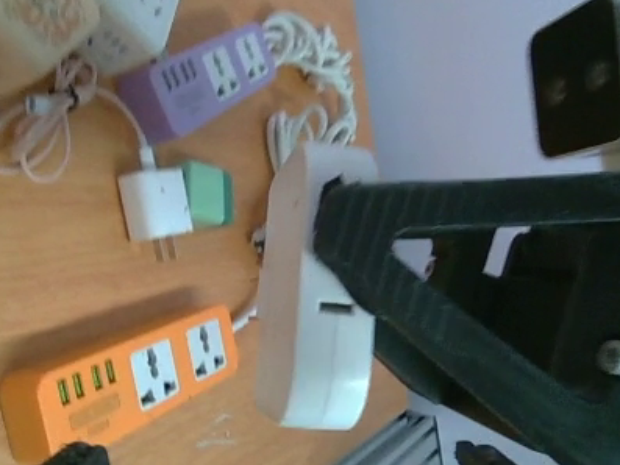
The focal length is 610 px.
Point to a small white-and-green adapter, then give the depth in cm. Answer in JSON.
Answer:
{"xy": [171, 198], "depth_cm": 38.6}

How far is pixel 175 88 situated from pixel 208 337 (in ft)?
0.541

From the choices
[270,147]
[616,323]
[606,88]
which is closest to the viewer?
[616,323]

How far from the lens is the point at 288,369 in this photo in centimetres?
12.6

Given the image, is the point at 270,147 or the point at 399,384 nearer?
the point at 270,147

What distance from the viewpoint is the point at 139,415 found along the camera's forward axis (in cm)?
32.9

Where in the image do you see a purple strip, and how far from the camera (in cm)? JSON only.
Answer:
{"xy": [195, 78], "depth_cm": 42.2}

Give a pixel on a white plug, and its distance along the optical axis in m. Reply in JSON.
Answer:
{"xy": [310, 291], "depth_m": 0.125}

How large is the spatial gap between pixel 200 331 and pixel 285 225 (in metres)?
0.263

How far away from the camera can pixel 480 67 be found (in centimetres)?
75.4

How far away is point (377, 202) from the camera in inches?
4.87

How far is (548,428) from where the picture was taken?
0.116 meters

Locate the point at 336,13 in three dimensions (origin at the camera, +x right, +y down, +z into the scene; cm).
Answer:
(3.0, -25.5, 72.6)

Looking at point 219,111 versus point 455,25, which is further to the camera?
point 455,25

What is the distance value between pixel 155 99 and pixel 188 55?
2.00 inches

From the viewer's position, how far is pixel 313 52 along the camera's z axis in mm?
584

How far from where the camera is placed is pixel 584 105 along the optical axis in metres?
0.182

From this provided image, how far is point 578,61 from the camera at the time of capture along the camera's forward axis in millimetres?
184

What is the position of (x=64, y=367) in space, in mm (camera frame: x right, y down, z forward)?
(-121, 67, 293)

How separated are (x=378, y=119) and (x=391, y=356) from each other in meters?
0.653
